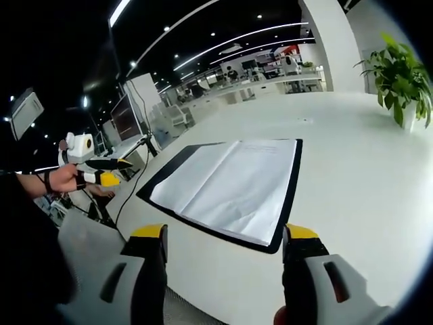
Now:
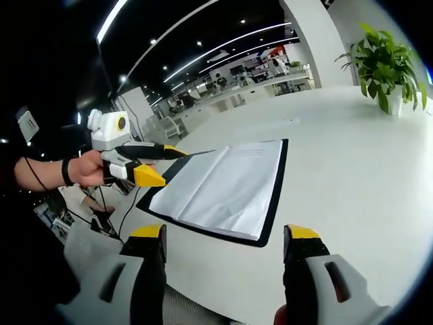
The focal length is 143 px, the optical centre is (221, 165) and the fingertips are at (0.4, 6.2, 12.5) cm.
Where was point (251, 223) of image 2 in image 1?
[262, 228]
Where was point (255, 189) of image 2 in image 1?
[267, 190]
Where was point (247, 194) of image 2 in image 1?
[259, 194]
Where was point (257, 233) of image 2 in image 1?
[268, 238]
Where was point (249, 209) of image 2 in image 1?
[261, 212]
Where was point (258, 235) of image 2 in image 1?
[269, 241]
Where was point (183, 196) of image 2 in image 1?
[187, 190]
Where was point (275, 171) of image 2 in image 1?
[289, 173]
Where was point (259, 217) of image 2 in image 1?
[271, 221]
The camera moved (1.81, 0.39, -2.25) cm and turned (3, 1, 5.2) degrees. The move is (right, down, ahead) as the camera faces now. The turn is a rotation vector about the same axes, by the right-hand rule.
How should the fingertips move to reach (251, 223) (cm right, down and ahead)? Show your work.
Match in image 1: (262, 228)
Lens distortion: too large to triangulate
Depth ≈ 21.1 cm
Right of the camera ≈ 4.7 cm
Down from the camera ≈ 9.2 cm
From the fingertips = (right, down, depth) - fingertips = (4.7, 9.2, 21.1) - (0.4, 6.2, 12.5) = (4.3, 3.0, 8.6) cm
Is that point where the fingertips would close? no
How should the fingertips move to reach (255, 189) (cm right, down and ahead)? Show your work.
Match in image 1: (267, 190)
Lens distortion: too large to triangulate
Depth ≈ 27.4 cm
Right of the camera = (x - centre x) · depth / focal length = (255 - 221) · 27.4 / 143 = 6.5 cm
Down from the camera = (y - centre y) · depth / focal length = (189 - 165) · 27.4 / 143 = 4.6 cm
From the fingertips = (right, down, depth) - fingertips = (6.5, 4.6, 27.4) - (0.4, 6.2, 12.5) = (6.1, -1.6, 14.9) cm
Is that point where the fingertips would close? no
